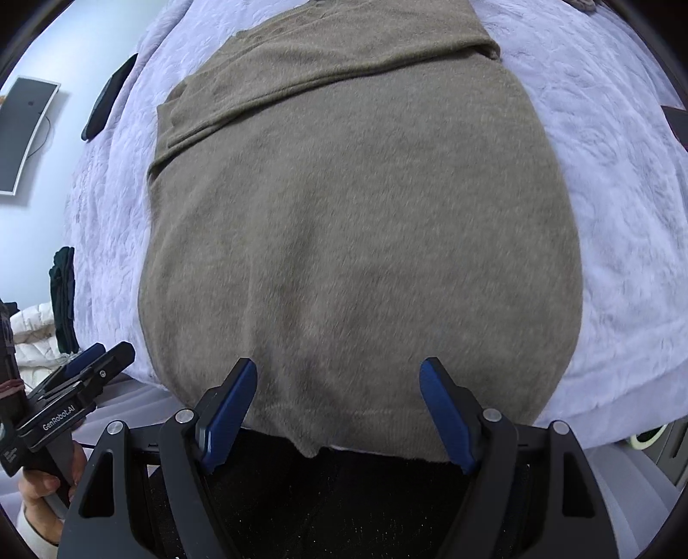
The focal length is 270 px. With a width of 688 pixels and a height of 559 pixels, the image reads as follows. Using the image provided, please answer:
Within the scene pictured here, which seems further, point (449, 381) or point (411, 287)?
point (411, 287)

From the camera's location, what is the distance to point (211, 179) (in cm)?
18.9

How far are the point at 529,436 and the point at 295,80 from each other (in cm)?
26.4

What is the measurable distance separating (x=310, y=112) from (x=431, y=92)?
8.8 cm

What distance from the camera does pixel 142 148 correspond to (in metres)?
0.27

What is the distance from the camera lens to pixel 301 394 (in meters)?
0.15

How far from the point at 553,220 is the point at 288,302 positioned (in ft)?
0.53

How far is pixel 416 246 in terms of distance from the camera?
13.0 centimetres

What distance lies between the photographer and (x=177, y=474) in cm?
4.5

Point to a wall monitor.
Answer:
[23,133]

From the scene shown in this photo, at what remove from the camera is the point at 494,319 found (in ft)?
0.38

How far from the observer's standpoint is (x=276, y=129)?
0.17 meters

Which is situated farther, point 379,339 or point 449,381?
point 379,339

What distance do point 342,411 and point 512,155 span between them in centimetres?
18.4

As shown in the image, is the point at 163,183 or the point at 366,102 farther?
the point at 163,183

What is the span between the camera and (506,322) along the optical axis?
0.12 metres

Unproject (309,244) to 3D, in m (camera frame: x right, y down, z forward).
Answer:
(-0.017, -0.027, 0.149)

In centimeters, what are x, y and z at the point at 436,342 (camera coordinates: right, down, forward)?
(4.9, 2.6, 12.7)
